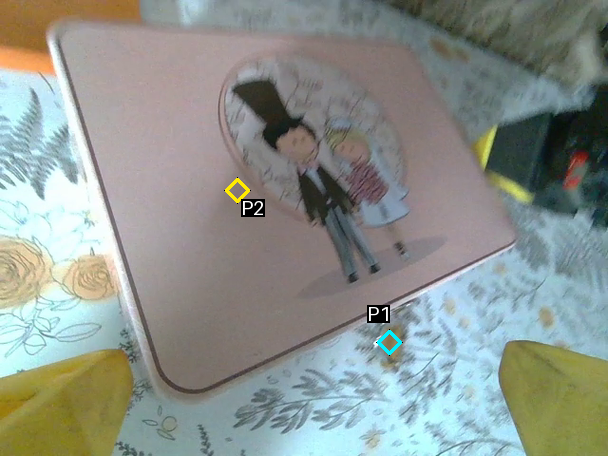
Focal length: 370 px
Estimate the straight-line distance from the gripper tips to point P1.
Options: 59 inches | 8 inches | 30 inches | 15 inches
8 inches
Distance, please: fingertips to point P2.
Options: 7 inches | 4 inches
4 inches
